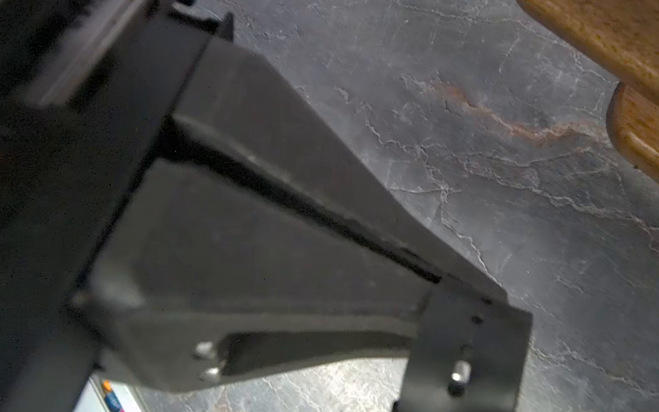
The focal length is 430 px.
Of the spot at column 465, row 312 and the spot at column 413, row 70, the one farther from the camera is the spot at column 413, row 70.
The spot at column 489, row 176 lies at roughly 21.6 centimeters from the camera.
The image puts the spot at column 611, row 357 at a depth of 17.3 centimeters.
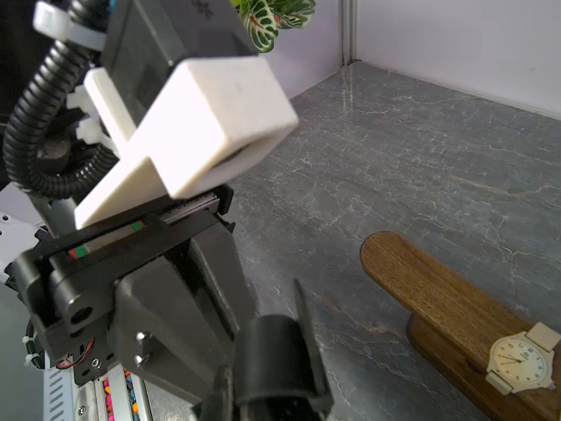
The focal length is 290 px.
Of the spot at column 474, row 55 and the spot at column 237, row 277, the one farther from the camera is the spot at column 474, row 55.
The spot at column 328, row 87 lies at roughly 73.7 centimeters from the camera.
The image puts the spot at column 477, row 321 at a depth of 26.4 centimeters.
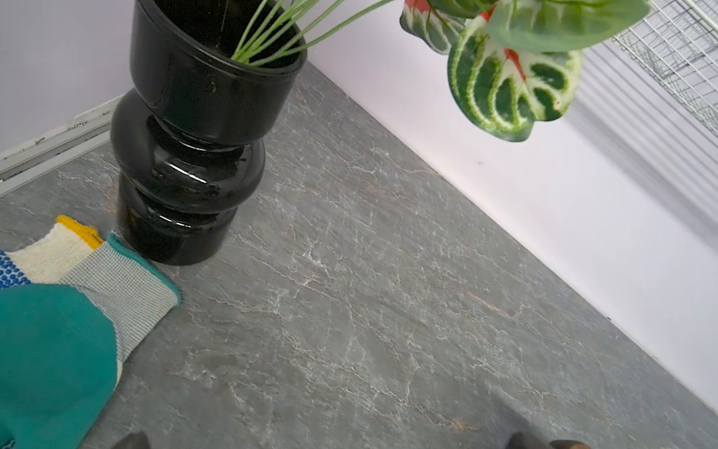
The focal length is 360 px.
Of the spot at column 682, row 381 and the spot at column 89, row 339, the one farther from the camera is the spot at column 682, row 381.
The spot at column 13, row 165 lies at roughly 29.4 centimeters from the camera.
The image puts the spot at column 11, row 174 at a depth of 29.3 centimeters.
